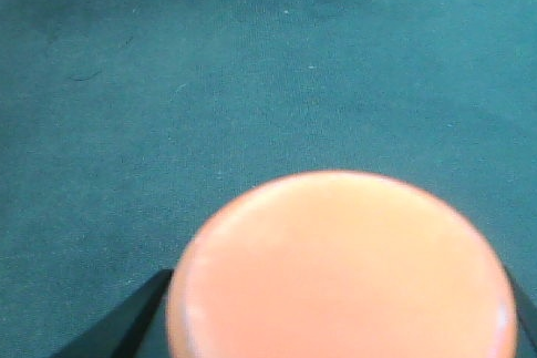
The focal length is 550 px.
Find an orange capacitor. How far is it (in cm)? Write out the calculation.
Pixel: (342, 306)
Edges: (167, 304), (515, 304)
Size in pixels = 515 - 167 = 348 px
True size: about 5.0 cm
Depth = focal length * true size / size in pixels = 550 * 5.0 / 348 = 7.9 cm
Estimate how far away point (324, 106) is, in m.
0.571
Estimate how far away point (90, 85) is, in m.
0.612
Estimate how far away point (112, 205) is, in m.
0.494
